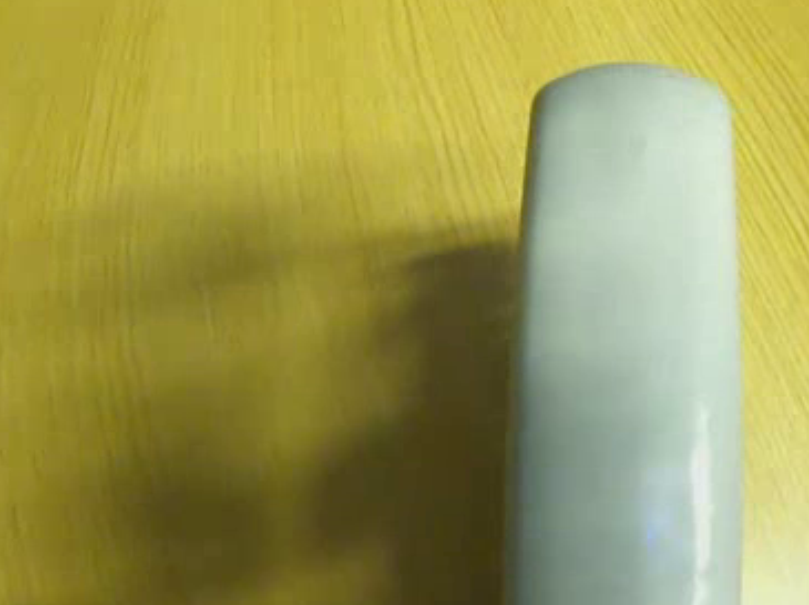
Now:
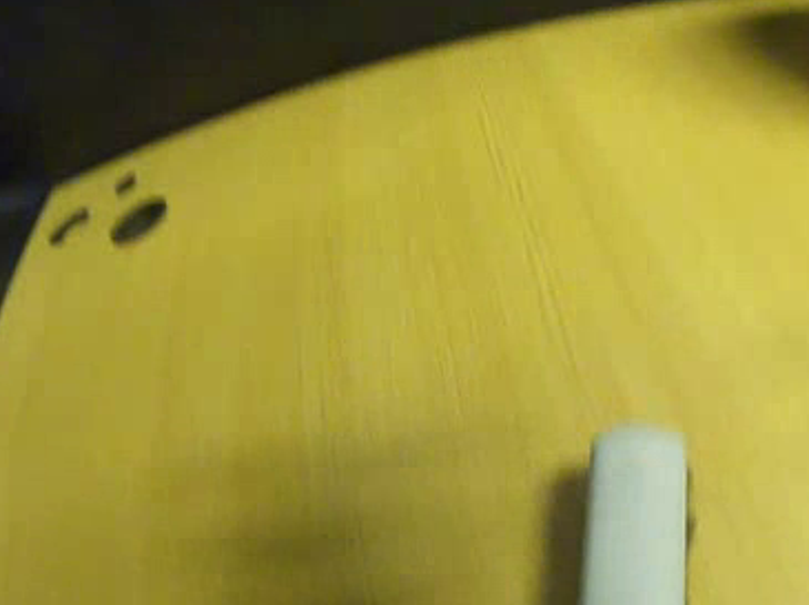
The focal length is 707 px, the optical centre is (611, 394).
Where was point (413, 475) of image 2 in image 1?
[214, 229]
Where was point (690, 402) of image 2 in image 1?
hidden
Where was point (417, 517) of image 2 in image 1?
[214, 280]
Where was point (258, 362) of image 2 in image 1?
[57, 115]
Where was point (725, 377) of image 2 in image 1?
hidden
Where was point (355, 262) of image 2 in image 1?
[186, 3]
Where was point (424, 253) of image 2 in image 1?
out of view
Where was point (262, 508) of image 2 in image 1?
[38, 281]
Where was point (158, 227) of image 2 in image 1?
out of view
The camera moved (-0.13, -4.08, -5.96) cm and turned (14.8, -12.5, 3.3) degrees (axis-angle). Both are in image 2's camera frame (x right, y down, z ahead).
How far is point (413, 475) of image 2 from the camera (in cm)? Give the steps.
Same point in image 1: (214, 229)
Lens distortion: too large to triangulate
Estimated depth ≈ 31.6 cm
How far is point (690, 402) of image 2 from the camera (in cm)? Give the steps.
Same point in image 1: hidden, so can't triangulate
Estimated depth ≈ 32.2 cm
